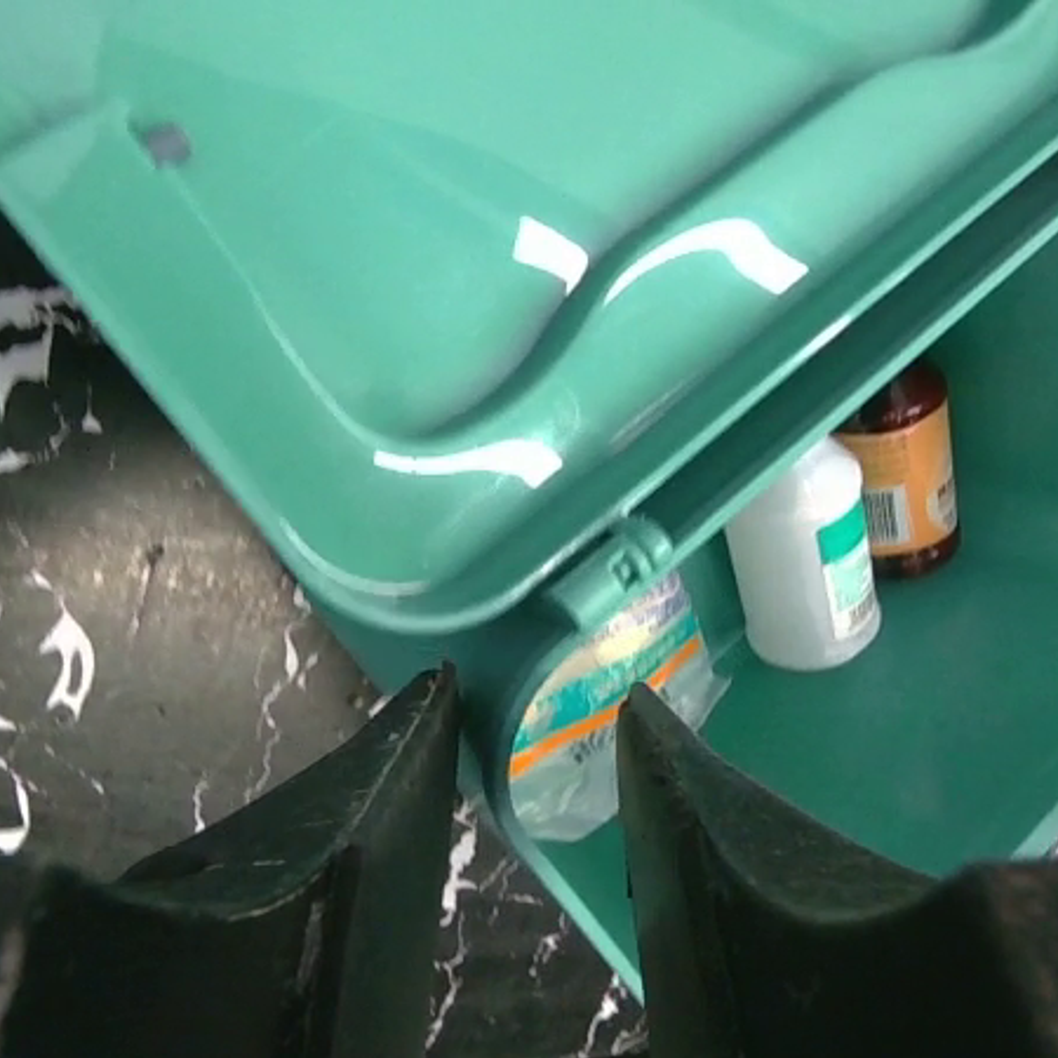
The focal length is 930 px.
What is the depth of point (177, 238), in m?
0.122
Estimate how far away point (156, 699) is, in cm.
23.5
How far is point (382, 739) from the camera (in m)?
0.109
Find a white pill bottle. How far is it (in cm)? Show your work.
Pixel: (800, 541)
Edges: (733, 566), (868, 547)
Size in pixels = sqrt((868 - 733)^2 + (566 - 547)^2) = 136 px
Physical size: about 4.3 cm
Distance = focal length * physical size / size in pixels = 930 * 4.3 / 136 = 29.4 cm
